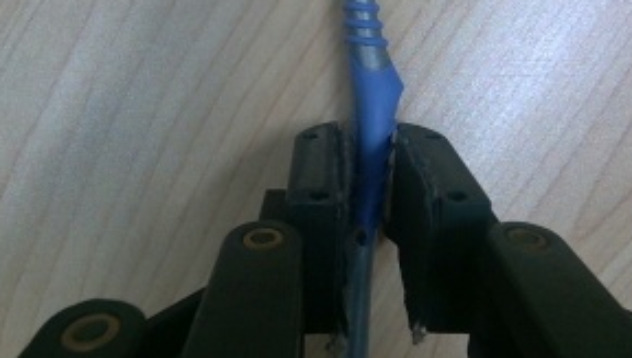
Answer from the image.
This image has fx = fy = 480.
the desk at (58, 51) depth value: 4 in
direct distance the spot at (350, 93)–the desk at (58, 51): 3 in
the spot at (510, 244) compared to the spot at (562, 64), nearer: The spot at (510, 244)
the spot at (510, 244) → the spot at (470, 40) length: 2 in
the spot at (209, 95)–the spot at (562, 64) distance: 3 in
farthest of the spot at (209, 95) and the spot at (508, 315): The spot at (209, 95)
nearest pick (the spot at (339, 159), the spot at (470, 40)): The spot at (339, 159)
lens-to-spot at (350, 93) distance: 4 in
